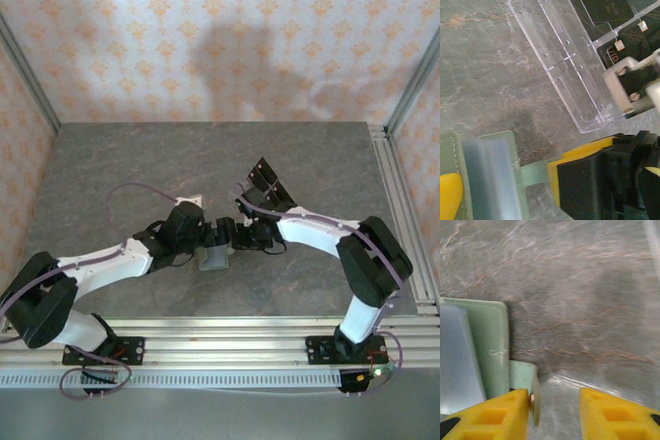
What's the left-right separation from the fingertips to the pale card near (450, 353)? Around 0.065 m left.
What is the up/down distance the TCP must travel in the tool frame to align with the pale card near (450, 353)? About 0.009 m up.
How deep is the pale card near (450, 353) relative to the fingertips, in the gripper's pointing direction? 0.026 m from the fingertips.
